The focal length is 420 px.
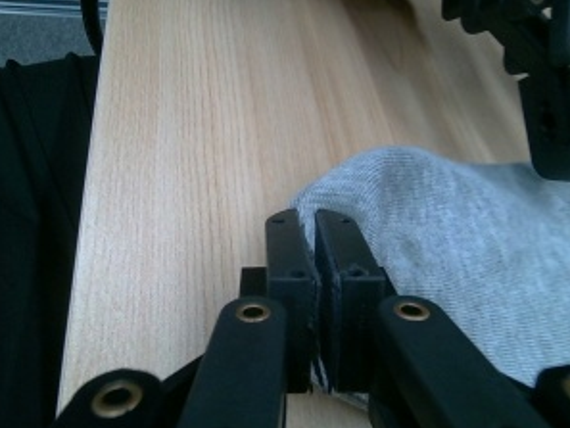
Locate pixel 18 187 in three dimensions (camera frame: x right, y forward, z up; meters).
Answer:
(-0.124, 0.189, 0.012)

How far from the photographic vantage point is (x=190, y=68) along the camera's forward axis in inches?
6.50

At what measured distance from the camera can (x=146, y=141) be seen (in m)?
0.14

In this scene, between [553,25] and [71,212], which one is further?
[71,212]

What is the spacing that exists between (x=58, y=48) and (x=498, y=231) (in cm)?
117.2

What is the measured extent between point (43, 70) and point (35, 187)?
8.5 centimetres

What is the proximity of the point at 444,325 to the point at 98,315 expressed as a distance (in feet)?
0.28

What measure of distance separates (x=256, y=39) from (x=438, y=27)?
0.310 ft

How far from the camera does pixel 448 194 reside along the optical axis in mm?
142

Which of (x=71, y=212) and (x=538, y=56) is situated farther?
(x=71, y=212)

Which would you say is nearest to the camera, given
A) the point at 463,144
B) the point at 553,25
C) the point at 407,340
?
the point at 407,340

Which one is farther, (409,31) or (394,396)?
(409,31)

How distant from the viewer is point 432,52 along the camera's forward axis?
197 mm

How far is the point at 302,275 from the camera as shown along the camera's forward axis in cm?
7.9

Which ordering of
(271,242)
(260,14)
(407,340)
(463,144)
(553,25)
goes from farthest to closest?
(260,14)
(463,144)
(553,25)
(271,242)
(407,340)

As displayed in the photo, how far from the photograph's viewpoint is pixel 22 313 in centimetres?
16.5

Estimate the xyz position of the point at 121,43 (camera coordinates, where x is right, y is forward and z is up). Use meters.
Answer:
(-0.066, 0.166, 0.069)

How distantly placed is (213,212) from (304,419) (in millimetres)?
65

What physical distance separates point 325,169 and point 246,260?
0.150ft

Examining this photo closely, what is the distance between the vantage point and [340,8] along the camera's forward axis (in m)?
0.20

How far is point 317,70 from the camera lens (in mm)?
177

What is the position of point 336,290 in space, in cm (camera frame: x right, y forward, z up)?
(0.9, 7.7, -1.4)

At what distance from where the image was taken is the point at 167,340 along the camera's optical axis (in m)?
0.11
